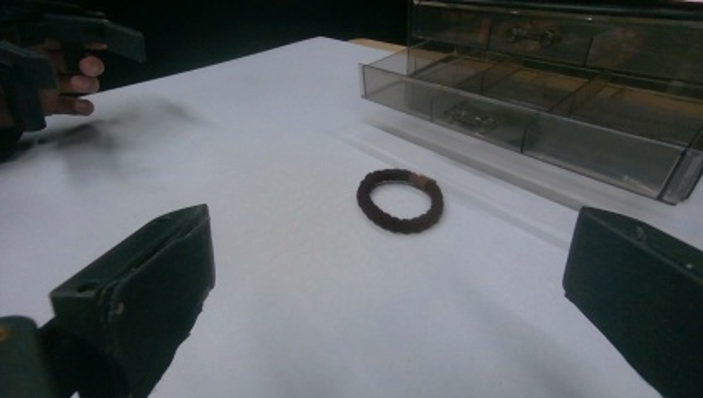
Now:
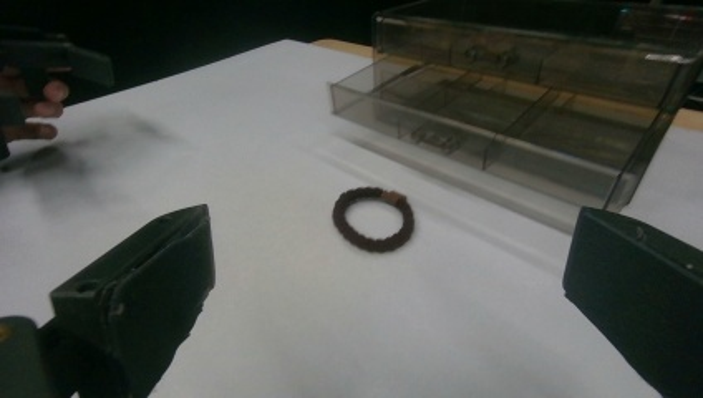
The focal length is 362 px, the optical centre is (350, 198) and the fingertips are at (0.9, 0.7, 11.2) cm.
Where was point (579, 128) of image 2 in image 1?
[631, 116]
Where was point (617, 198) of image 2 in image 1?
[678, 181]
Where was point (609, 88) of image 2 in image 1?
[669, 68]
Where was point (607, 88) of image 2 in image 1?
[666, 68]
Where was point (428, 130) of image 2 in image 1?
[463, 109]
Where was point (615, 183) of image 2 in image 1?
[678, 161]
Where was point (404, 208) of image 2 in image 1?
[433, 191]
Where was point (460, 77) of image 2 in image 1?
[498, 65]
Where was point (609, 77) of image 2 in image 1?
[670, 55]
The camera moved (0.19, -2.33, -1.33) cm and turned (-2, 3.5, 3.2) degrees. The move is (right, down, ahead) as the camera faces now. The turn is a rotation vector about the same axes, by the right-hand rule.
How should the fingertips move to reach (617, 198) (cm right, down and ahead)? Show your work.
In image 1: (678, 181)
Lens distortion: small
Corrected for the turn = (678, 181) rotated by (2, -3.5, -3.2) degrees = (639, 153)
Shift in y = 153 - 198 = -45 px
Pixels from centre = 153 - 198 = -45 px
Depth = (focal length × move down - pixels from centre × move ahead) / shift = (362 × (-2.33) - (-45) × (-1.33)) / (-45) = (-843.46 - 59.85) / (-45) = -903.31 / (-45) = 20.1 cm
Right of the camera ≈ 15.0 cm
Down from the camera ≈ 0.0 cm
From the fingertips = (right, down, depth) - fingertips = (15.0, 0.0, 20.1) - (0.9, 0.7, 11.2) = (14.1, -0.7, 8.9) cm
Would closing now pinch that exact spot? no
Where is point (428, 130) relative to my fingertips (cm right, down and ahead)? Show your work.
In image 1: (463, 109)
Lens distortion: small
Corrected for the turn = (463, 109) rotated by (2, -3.5, -3.2) degrees = (435, 92)
Shift in y = 92 - 130 = -38 px
Pixels from centre = 92 - 198 = -106 px
Depth = (focal length × move down - pixels from centre × move ahead) / shift = (362 × (-2.33) - (-106) × (-1.33)) / (-38) = (-843.46 - 140.98) / (-38) = -984.44 / (-38) = 25.9 cm
Right of the camera = (x - centre x) × depth / focal length = (428 - 350) × 25.9 / 362 = 5.6 cm
Down from the camera = (y - centre y) × depth / focal length = (130 - 198) × 25.9 / 362 = -4.9 cm
From the fingertips = (right, down, depth) - fingertips = (5.6, -4.9, 25.9) - (0.9, 0.7, 11.2) = (4.7, -5.6, 14.7) cm
Would closing now pinch that exact spot? no
